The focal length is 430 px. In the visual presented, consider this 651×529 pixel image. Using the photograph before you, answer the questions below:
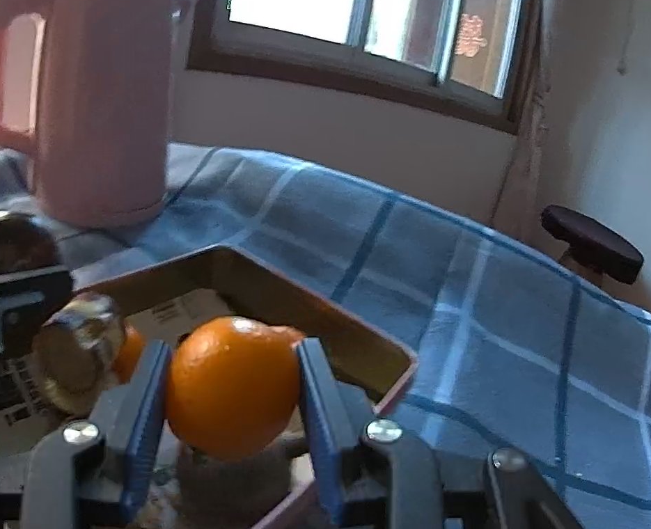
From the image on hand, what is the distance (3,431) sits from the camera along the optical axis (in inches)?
5.63

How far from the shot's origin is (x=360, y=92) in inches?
55.16

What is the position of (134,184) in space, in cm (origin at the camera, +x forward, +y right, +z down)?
(34.9, -17.0, -7.2)

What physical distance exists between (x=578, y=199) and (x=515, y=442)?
247.5 centimetres

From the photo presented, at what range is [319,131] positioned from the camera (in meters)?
1.38

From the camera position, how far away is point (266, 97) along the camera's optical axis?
1197mm

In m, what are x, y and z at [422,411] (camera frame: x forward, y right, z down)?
(0.246, 0.063, 0.088)

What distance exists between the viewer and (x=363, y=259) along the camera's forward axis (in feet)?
1.22

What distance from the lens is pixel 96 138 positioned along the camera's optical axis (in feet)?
1.02

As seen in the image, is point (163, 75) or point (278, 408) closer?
point (278, 408)

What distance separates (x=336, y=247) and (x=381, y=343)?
16.1cm

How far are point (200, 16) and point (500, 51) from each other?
176.3cm

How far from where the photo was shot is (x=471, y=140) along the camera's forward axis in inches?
76.77

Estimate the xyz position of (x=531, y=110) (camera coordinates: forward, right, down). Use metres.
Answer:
(2.102, 1.210, -0.825)

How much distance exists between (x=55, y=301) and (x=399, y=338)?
239mm

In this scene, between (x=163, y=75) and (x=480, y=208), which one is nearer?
(x=163, y=75)

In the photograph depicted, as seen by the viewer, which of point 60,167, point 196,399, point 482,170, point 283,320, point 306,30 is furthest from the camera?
point 482,170

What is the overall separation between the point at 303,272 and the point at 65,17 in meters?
0.30

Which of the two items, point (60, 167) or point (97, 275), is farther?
point (60, 167)

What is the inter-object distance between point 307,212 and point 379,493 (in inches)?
13.51

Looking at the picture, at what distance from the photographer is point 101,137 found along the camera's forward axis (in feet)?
1.03

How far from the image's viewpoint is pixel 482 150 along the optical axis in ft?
6.71

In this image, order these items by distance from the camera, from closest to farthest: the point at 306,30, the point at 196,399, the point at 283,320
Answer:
the point at 196,399
the point at 283,320
the point at 306,30
